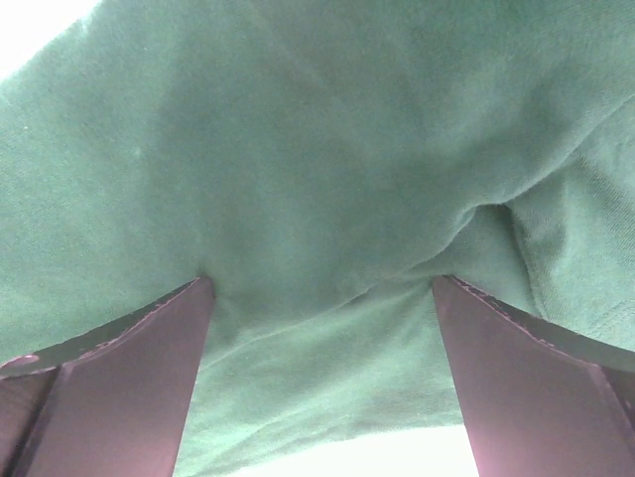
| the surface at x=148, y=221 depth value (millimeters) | 141 |
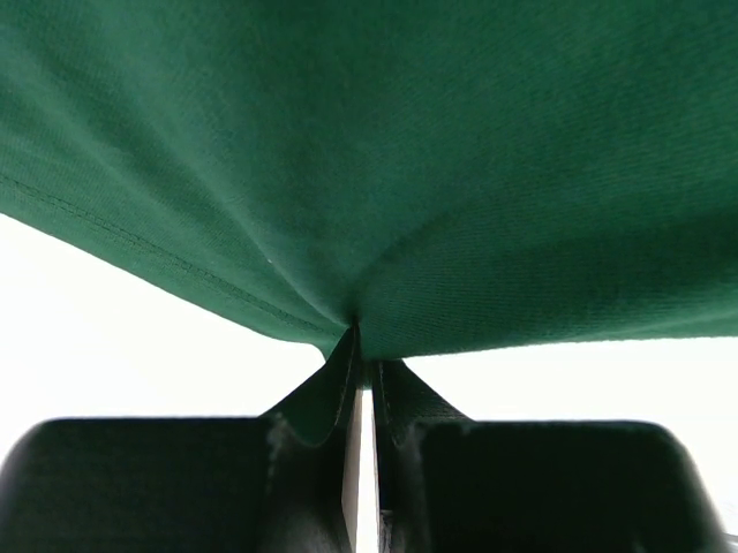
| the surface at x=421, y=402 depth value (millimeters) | 81 |
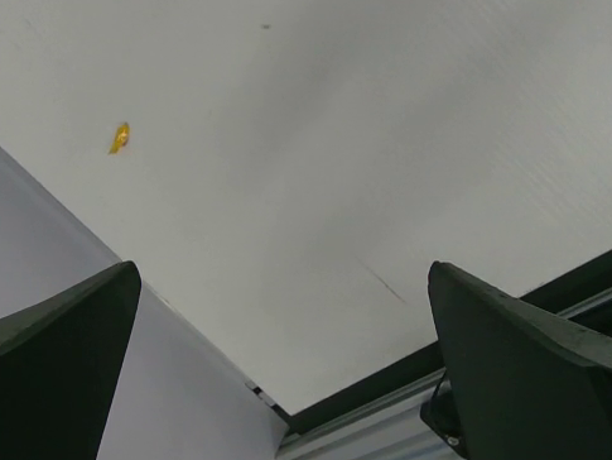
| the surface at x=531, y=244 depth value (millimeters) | 355 |
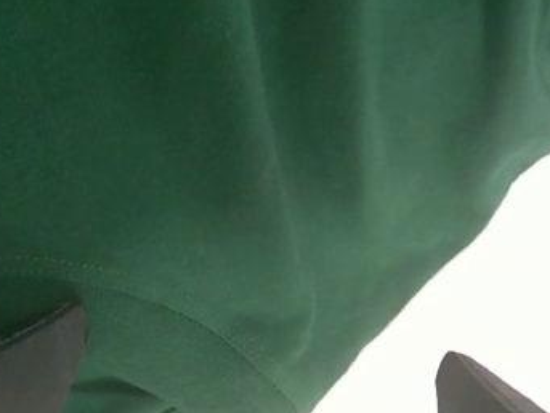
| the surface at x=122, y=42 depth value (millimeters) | 127 |
